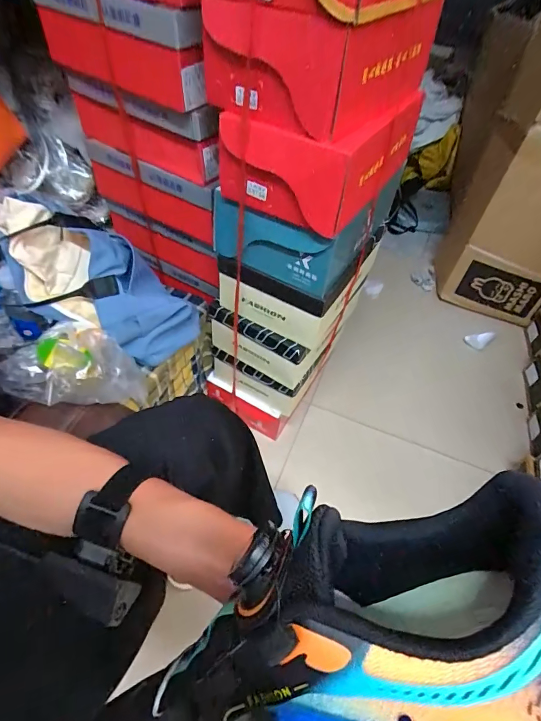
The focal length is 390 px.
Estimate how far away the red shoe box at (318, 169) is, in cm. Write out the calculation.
Edge pixels: (218, 167), (410, 145)
Real size ≈ 28.5 cm
Apparent size = sqrt((410 - 218)^2 + (167 - 145)^2) = 193 px
Distance from the camera = focal length * real size / apparent size = 390 * 28.5 / 193 = 57.6 cm
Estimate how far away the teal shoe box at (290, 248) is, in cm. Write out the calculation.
Edge pixels: (213, 218), (388, 218)
Real size ≈ 30.8 cm
Apparent size = 388 - 213 = 175 px
Distance from the camera = focal length * real size / apparent size = 390 * 30.8 / 175 = 68.6 cm
